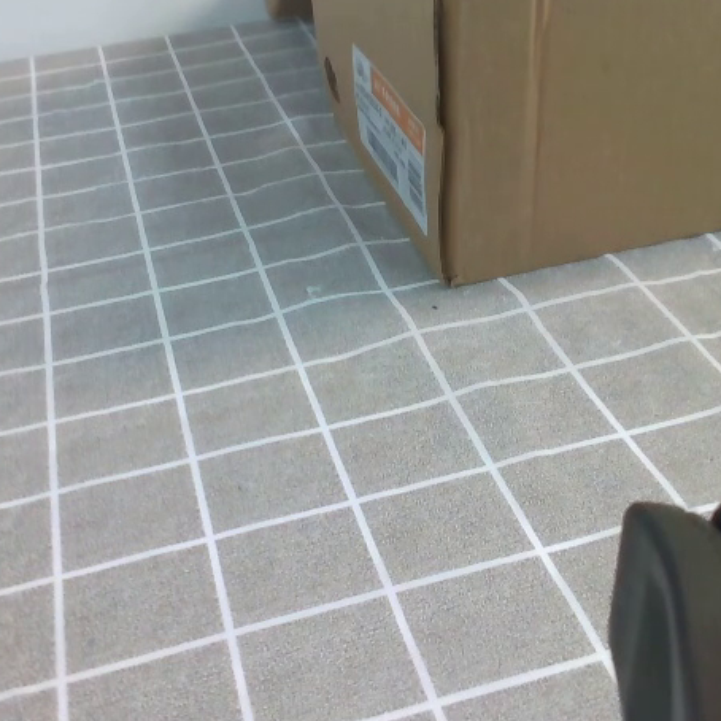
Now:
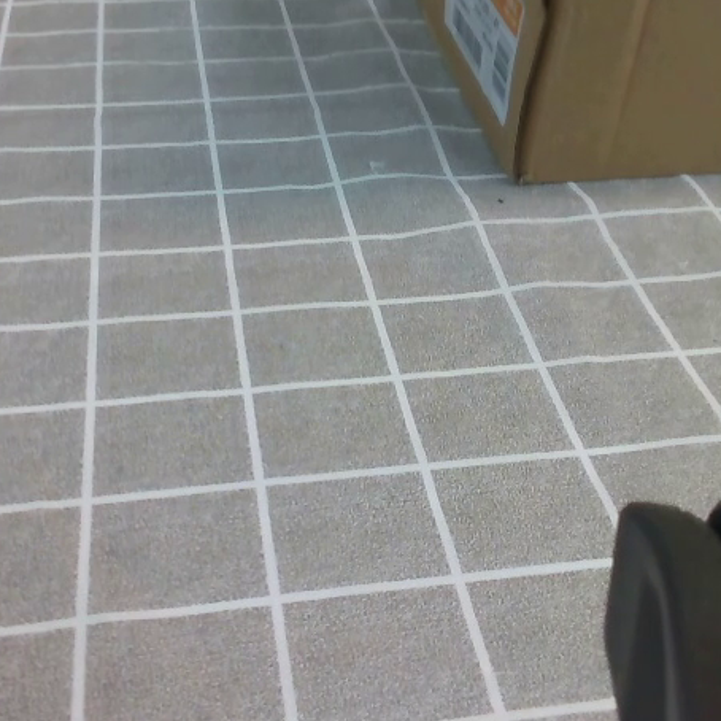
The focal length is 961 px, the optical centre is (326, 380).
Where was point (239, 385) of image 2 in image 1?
[201, 533]
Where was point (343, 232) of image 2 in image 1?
[289, 361]
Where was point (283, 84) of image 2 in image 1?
[218, 224]
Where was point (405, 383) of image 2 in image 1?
[363, 506]
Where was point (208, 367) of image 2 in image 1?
[170, 520]
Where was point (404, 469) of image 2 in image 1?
[370, 596]
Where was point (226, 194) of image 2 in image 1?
[173, 341]
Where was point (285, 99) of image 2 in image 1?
[220, 237]
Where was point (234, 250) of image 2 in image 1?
[185, 396]
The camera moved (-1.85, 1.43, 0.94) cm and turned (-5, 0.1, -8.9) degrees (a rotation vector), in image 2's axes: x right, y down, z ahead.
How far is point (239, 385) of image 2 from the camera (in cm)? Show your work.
Same point in image 1: (201, 533)
Lens distortion: small
With the camera's turn undone = (201, 533) rotated by (5, -0.1, 8.9) degrees = (185, 427)
Disparity in x = 185 - 239 = -54 px
Pixels from centre = 185 - 326 = -141 px
Depth = (focal length * move right - pixels from centre * move ahead) / disparity = (961 * (-1.85) - (-141) * 0.94) / (-54) = (-1777.85 - (-132.54)) / (-54) = -1645.31 / (-54) = 30.5 cm
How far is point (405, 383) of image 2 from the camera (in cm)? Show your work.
Same point in image 1: (363, 506)
Lens distortion: small
With the camera's turn undone = (363, 506) rotated by (5, -0.1, 8.9) degrees = (348, 426)
Disparity in x = 348 - 405 = -57 px
Pixels from centre = 348 - 326 = 22 px
Depth = (focal length * move right - pixels from centre * move ahead) / disparity = (961 * (-1.85) - 22 * 0.94) / (-57) = (-1777.85 - 20.68) / (-57) = -1798.53 / (-57) = 31.6 cm
